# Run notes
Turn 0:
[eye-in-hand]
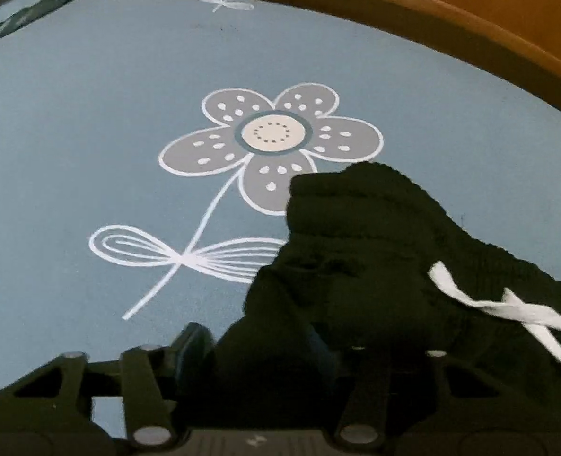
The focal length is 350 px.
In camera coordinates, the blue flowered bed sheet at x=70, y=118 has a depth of 258 mm.
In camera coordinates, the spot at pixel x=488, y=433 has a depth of 51 mm.
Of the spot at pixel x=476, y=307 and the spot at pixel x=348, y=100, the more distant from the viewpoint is the spot at pixel x=348, y=100.
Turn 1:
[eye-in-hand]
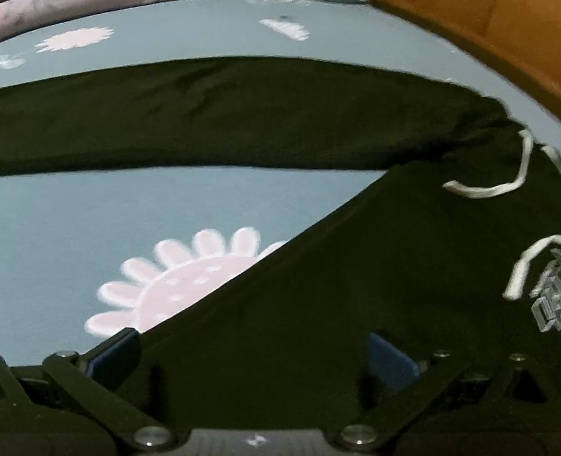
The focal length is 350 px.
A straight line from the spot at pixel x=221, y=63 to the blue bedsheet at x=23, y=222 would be 320 mm long.
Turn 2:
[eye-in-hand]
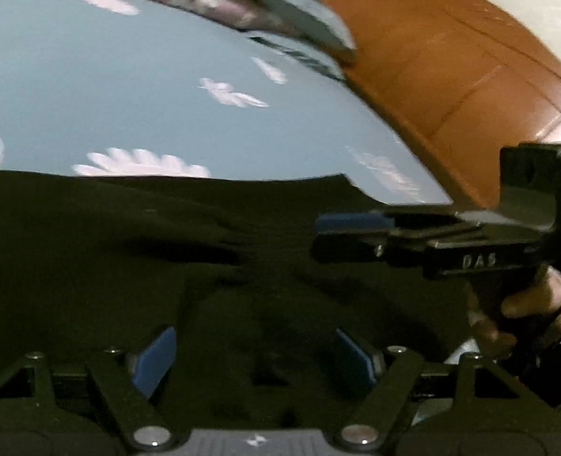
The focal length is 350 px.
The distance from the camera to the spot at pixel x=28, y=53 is 303 mm.
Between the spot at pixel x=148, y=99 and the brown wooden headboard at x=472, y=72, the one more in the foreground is the spot at pixel x=148, y=99.
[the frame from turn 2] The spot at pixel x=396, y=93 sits 1118 mm from the camera.
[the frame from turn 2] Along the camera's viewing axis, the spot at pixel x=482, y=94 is 916 mm out.
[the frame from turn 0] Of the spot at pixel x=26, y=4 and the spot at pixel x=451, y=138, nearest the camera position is the spot at pixel x=451, y=138.
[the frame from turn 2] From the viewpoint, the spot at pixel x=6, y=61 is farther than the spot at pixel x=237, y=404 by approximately 118 mm.
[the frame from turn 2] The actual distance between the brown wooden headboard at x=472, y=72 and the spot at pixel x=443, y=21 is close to 278 mm.
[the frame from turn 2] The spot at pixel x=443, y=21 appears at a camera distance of 1046 mm.
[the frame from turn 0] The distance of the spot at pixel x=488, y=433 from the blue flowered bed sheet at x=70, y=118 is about 333 mm.
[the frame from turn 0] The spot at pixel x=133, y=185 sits 213 mm from the camera.
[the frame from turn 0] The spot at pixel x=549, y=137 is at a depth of 313 mm.
